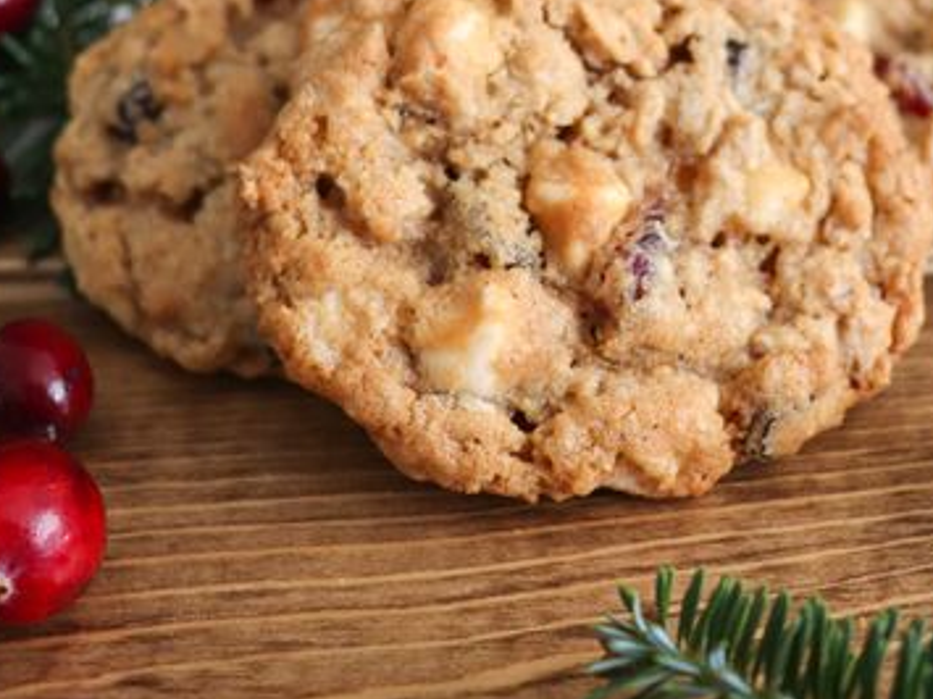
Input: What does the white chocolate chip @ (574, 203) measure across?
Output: Measured across, the white chocolate chip @ (574, 203) comes to 1.2 centimetres.
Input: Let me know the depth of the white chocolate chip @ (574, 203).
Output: The image puts the white chocolate chip @ (574, 203) at a depth of 30.8 centimetres.
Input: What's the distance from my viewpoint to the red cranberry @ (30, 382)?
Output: The camera's distance to the red cranberry @ (30, 382) comes out to 31.6 centimetres.
